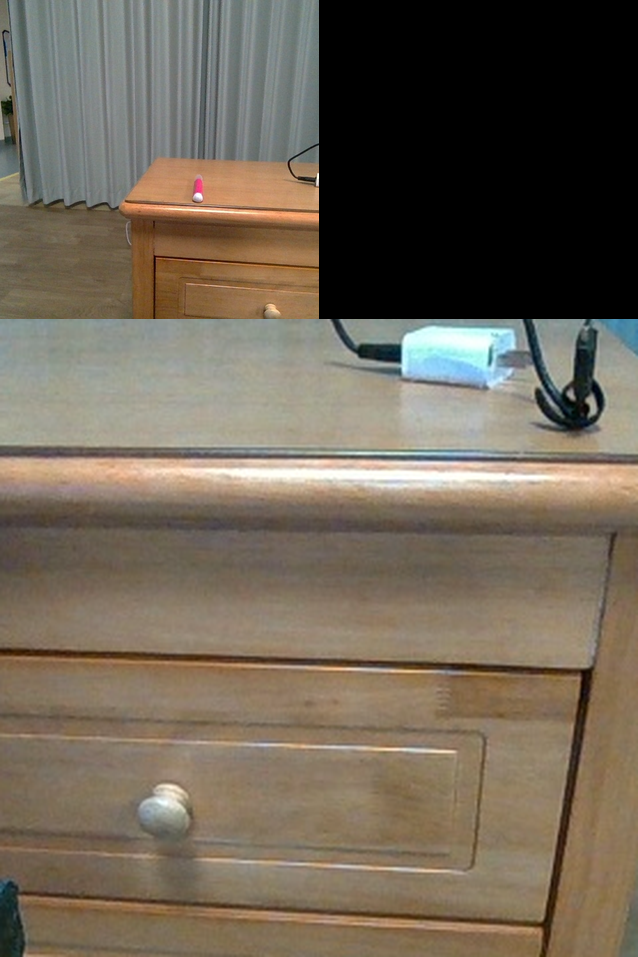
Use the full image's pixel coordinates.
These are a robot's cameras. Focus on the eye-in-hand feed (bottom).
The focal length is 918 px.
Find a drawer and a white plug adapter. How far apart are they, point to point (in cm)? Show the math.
Drawer: at (179, 788), depth ≈ 43.0 cm
White plug adapter: at (460, 356), depth ≈ 42.7 cm
Offset in the image plane ≈ 24.1 cm
Depth offset = 43.0 - 42.7 = 0.3 cm
Straight-line distance = √(offset in the image plane² + depth offset²) = √(24.1² + 0.3²) = 24.1 cm
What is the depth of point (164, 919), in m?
0.474
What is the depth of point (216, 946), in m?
0.482
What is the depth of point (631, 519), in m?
0.333
